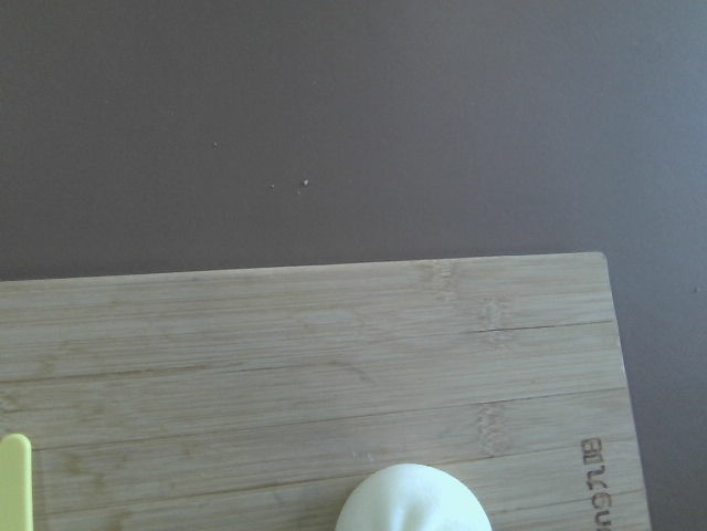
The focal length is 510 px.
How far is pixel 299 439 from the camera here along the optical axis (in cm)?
20.4

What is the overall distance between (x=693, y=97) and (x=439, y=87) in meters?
0.155

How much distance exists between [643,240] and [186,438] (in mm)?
243

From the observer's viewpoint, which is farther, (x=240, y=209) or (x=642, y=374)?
(x=642, y=374)

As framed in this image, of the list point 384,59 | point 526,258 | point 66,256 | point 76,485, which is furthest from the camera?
point 384,59

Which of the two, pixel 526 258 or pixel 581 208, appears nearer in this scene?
pixel 526 258

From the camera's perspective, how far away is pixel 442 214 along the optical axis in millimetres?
251

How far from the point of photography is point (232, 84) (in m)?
0.243

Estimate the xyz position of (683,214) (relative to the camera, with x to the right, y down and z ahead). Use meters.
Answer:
(0.179, -0.030, 0.279)

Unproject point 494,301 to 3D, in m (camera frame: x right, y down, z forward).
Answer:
(0.063, 0.015, 0.231)

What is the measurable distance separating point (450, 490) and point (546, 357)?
0.254 feet

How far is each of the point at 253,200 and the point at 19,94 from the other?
0.111 m

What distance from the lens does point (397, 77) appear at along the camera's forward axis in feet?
0.853

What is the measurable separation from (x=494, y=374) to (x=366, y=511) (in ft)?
0.263

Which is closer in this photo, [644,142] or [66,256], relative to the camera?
[66,256]

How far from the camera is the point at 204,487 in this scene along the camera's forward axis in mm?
194

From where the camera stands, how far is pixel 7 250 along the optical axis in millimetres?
211

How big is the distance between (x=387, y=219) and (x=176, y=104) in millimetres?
111

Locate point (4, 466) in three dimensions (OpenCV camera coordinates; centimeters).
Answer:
(-12.3, 7.0, 18.0)

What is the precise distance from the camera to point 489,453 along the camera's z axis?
0.217m

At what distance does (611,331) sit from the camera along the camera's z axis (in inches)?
9.42

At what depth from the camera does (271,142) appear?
242mm

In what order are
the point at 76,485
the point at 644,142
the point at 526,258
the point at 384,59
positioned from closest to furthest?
the point at 76,485
the point at 526,258
the point at 384,59
the point at 644,142
